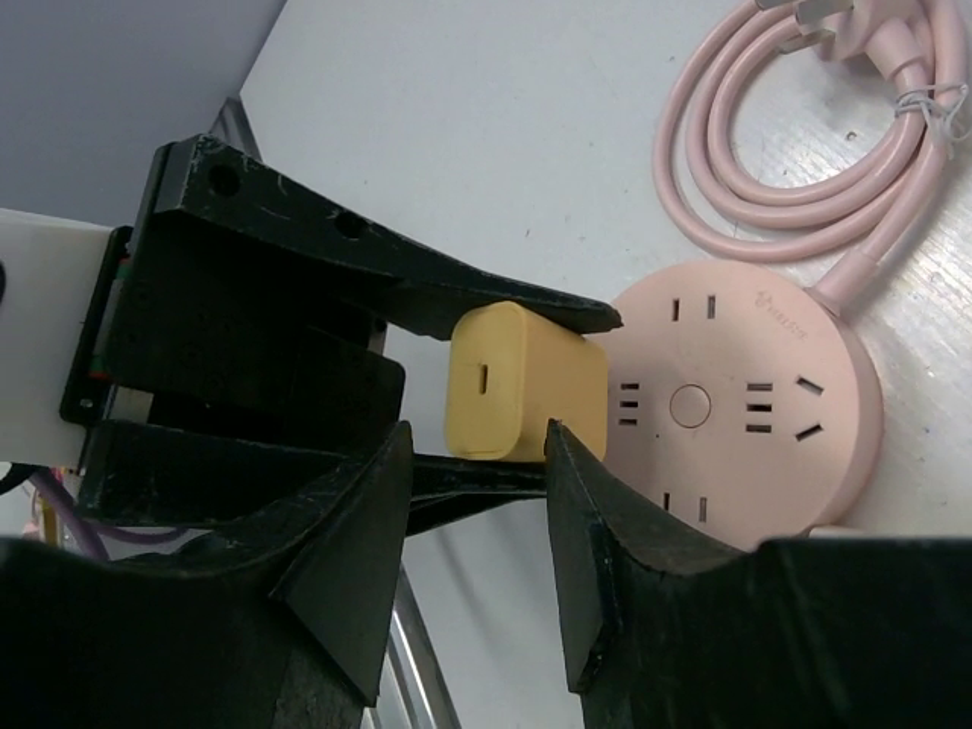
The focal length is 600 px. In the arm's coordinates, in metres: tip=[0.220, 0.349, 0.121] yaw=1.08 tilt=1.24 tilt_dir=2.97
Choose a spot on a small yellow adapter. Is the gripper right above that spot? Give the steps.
Small yellow adapter: at (521, 371)
Where the gripper would land: (493, 437)
Offset right in the picture ≈ 0.009 m
Offset up in the picture ≈ 0.016 m
Picture right, in the arm's axes = (cos(yaw), sin(yaw)) = (cos(1.08), sin(1.08)) = (0.471, 0.882)
Picture up, in the arm's axes = (-sin(yaw), cos(yaw)) = (-0.882, 0.471)
Move = offset right × picture right + offset up × picture up = 0.009 × (0.471, 0.882) + 0.016 × (-0.882, 0.471) = (-0.010, 0.015) m
New position = tip + move = (0.220, 0.349) + (-0.010, 0.015) = (0.210, 0.364) m
Length of the move = √((-0.010)² + 0.015²) = 0.018 m
Lined up (within 0.02 m)? 0.018 < 0.02, so yes
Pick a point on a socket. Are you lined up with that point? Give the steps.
Socket: at (747, 410)
Where the gripper would land: (493, 437)
Offset right in the picture ≈ 0.038 m
Offset up in the picture ≈ 0.011 m
Picture right, in the arm's axes = (cos(yaw), sin(yaw)) = (cos(1.08), sin(1.08)) = (0.471, 0.882)
Picture up, in the arm's axes = (-sin(yaw), cos(yaw)) = (-0.882, 0.471)
Move = offset right × picture right + offset up × picture up = 0.038 × (0.471, 0.882) + 0.011 × (-0.882, 0.471) = (0.008, 0.039) m
New position = tip + move = (0.220, 0.349) + (0.008, 0.039) = (0.228, 0.388) m
Length of the move = √(0.008² + 0.039²) = 0.040 m
Lined up (within 0.02 m)? 0.040 ≥ 0.02, so no
